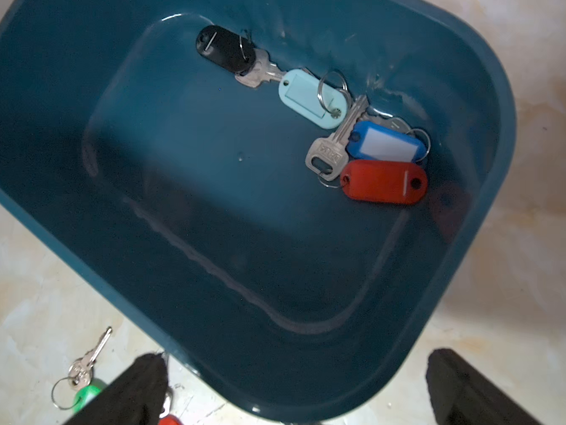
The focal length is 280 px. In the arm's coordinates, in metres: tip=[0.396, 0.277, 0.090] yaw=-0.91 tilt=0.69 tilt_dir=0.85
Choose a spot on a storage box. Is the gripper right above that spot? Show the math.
Storage box: at (32, 140)
Going straight down, the gripper lands at: (315, 334)
Error right in the image ≈ -0.170 m
Error up in the image ≈ 0.107 m
Image right, in the arm's axes = (cos(yaw), sin(yaw)) = (cos(-0.91), sin(-0.91)) = (0.614, -0.790)
Image up, in the arm's axes = (-sin(yaw), cos(yaw)) = (0.790, 0.614)
Move = error right × image right + error up × image up = -0.170 × (0.614, -0.790) + 0.107 × (0.790, 0.614) = (-0.020, 0.200) m
Target = tip + move = (0.396, 0.277) + (-0.020, 0.200) = (0.376, 0.477) m
Distance to move = √((-0.020)² + 0.200²) = 0.201 m
Lined up (within 0.02 m)? 0.201 ≥ 0.02, so no
